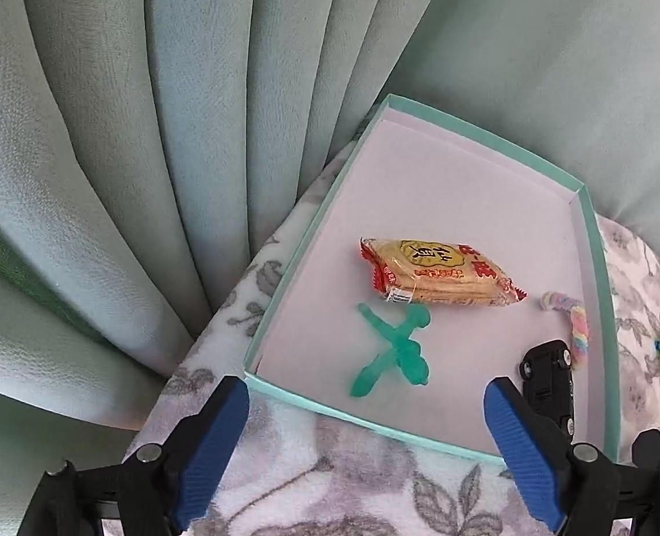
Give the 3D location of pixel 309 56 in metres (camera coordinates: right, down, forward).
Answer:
(-0.014, -0.113, 0.165)

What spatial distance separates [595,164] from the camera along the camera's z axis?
0.294 m

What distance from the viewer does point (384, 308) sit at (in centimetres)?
21.9

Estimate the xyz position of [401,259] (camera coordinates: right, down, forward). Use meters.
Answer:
(0.041, -0.005, 0.202)

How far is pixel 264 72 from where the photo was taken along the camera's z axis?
0.509ft

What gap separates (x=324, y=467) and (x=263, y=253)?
13.9 centimetres

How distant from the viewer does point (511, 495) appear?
0.158 metres

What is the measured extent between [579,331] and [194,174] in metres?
0.241

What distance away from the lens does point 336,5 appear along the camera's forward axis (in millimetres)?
162

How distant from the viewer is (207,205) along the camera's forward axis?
0.589ft

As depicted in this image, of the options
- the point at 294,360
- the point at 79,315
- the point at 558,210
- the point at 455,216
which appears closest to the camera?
the point at 79,315

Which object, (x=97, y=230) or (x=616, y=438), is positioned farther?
(x=616, y=438)

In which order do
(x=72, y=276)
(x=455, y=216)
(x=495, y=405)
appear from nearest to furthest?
(x=495, y=405), (x=72, y=276), (x=455, y=216)

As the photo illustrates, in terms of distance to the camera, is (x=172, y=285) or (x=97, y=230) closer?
(x=97, y=230)

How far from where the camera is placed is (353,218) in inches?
10.13

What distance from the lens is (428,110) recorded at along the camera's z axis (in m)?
0.321

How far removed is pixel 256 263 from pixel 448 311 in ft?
0.425

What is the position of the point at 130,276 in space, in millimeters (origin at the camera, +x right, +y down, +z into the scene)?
(-96, 3, 151)

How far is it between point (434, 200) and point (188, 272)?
7.78 inches

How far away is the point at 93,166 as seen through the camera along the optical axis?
0.372 ft

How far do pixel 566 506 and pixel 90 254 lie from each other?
17.0cm

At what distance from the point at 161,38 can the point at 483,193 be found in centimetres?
28.5
